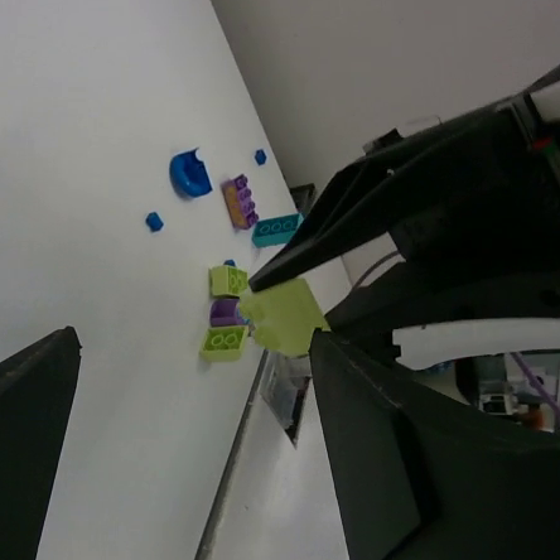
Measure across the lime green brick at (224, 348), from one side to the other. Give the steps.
True size ≈ 3.6 cm
Edges: (224, 327), (224, 361)
Apparent size = 361 - 327 = 34 px
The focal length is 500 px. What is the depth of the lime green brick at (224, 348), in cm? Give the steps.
Distance = focal length × true size / apparent size = 500 × 3.6 / 34 = 52.9 cm
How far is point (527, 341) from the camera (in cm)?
45.6
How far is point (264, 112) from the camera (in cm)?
77.3
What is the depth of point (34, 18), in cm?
36.8
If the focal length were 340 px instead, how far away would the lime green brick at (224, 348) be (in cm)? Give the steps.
Distance = focal length × true size / apparent size = 340 × 3.6 / 34 = 36.0 cm
